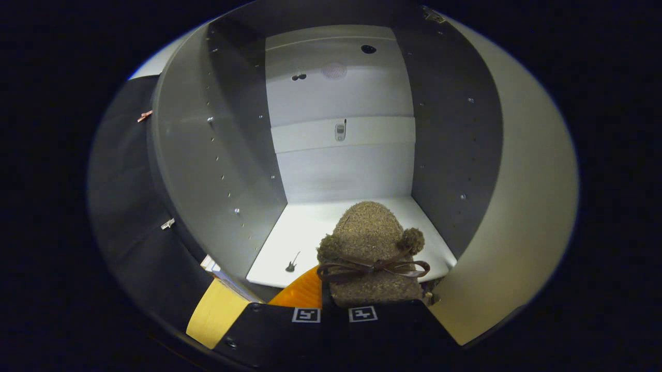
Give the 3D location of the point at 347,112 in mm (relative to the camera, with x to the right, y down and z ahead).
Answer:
(28, -208, 342)

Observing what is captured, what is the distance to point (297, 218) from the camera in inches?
14.71

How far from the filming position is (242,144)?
250 mm

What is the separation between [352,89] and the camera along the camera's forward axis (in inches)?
12.31

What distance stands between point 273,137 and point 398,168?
324 mm

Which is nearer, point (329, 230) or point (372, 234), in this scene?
point (372, 234)

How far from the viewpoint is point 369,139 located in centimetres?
37.1

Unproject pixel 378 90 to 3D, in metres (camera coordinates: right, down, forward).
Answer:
(0.099, -0.266, 0.309)

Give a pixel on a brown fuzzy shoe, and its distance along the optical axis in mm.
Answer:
(370, 243), 117 mm

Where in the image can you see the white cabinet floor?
(305, 227)

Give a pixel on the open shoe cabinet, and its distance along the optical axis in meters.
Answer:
(341, 93), 0.318 meters

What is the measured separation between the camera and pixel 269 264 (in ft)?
0.77

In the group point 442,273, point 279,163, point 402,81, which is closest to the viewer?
point 442,273

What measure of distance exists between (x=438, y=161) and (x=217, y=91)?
39.2cm

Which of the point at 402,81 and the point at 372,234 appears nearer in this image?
the point at 372,234

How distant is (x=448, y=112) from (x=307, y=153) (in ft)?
1.05

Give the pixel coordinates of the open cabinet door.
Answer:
(517, 217)

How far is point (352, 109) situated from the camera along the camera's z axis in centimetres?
33.8

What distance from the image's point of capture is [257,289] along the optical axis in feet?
0.77

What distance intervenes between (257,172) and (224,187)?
0.11 m

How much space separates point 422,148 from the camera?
0.33 meters
